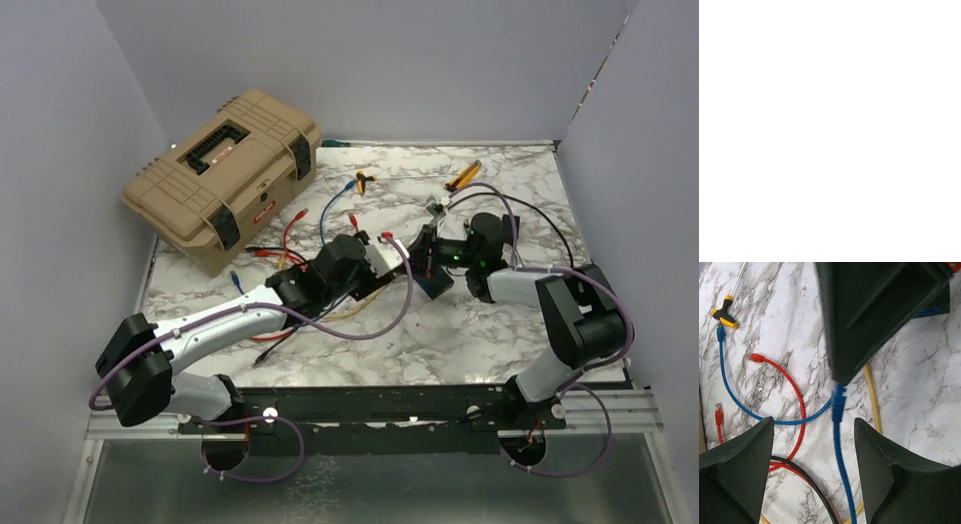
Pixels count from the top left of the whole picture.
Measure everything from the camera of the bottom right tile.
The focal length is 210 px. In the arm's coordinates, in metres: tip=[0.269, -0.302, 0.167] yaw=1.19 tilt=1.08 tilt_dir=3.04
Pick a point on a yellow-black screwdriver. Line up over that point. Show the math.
Yellow-black screwdriver: at (724, 314)
Where the gripper would land: (871, 423)
Offset right in the picture ≈ -0.284 m
Offset up in the picture ≈ 0.218 m
Picture right, in the arm's axes = (cos(yaw), sin(yaw)) = (cos(1.19), sin(1.19)) = (0.372, 0.928)
Picture up, in the arm's axes = (-sin(yaw), cos(yaw)) = (-0.928, 0.372)
Move = offset right · picture right + offset up · picture up = -0.284 · (0.372, 0.928) + 0.218 · (-0.928, 0.372) = (-0.308, -0.182) m
New position = tip + move = (0.269, -0.302) + (-0.308, -0.182) = (-0.039, -0.484) m
Length of the move = √((-0.308)² + (-0.182)²) = 0.358 m
Already lined up (within 0.02 m)? 0.358 ≥ 0.02, so no
